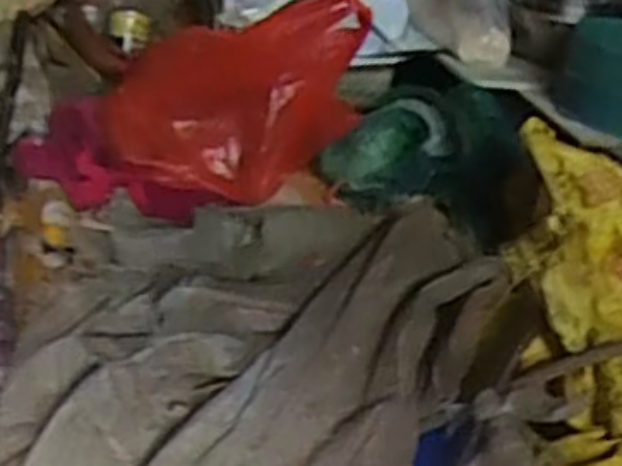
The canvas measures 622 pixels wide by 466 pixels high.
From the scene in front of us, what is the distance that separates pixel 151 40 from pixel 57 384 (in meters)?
0.55

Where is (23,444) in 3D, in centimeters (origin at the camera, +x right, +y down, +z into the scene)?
(-29.9, 22.0, 101.8)

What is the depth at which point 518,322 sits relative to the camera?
4.249ft

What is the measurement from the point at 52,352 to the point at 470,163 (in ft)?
2.05

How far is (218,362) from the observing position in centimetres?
101.9

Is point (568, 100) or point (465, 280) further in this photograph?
point (568, 100)

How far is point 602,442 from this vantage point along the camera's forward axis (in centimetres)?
123.3

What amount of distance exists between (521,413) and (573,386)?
87 millimetres

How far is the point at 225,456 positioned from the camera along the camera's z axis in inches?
37.47

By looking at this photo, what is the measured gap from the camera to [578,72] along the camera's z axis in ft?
4.90

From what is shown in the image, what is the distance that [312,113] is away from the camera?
1314mm

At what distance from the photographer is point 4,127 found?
1.30m

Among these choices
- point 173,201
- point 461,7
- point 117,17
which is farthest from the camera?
point 461,7

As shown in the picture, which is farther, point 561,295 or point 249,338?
point 561,295

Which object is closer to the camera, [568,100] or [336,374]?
[336,374]

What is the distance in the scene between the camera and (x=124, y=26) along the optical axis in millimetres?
1343

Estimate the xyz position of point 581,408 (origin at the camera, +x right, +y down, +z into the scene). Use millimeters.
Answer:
(338, 219, 1248)

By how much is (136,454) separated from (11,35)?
569 millimetres

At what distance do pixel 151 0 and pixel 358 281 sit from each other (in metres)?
0.54

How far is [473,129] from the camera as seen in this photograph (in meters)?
1.38

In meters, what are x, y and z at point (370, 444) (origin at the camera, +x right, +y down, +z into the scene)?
(0.059, 0.207, 0.972)

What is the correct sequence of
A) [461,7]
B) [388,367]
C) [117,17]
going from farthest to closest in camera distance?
[461,7], [117,17], [388,367]

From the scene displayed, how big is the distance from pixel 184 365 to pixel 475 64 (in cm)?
73.4
